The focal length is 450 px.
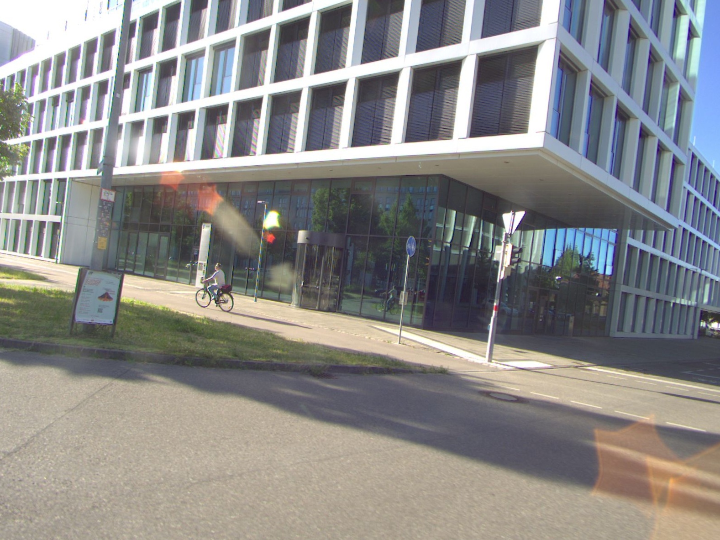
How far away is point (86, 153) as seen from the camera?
32.7 m

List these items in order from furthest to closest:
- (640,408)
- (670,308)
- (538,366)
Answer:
(670,308), (538,366), (640,408)

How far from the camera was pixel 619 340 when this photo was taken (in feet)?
104

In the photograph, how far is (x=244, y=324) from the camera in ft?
46.3

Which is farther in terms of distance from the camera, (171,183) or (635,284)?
(635,284)

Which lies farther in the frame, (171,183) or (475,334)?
(171,183)

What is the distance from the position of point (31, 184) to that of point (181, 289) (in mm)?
26001

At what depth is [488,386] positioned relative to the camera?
29.1ft

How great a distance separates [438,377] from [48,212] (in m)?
38.3

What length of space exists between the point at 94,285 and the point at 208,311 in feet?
30.7

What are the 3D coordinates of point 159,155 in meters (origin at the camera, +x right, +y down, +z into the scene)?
(-12.60, -6.87, 27.72)

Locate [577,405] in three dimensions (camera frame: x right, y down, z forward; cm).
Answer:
(382, 230, 809)

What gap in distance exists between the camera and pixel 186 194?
29111 millimetres

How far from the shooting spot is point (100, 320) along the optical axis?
738 cm

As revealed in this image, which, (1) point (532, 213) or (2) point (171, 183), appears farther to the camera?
(2) point (171, 183)

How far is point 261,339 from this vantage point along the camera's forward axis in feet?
34.9

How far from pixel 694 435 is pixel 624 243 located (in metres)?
30.8

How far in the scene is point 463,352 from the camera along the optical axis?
13.9 m

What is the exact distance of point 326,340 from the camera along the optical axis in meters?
12.8

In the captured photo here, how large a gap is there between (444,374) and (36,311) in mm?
8736

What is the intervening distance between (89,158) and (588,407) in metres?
36.2

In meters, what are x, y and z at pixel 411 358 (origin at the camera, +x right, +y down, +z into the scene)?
(1.30, 2.18, 11.52)

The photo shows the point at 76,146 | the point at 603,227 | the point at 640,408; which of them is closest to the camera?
the point at 640,408
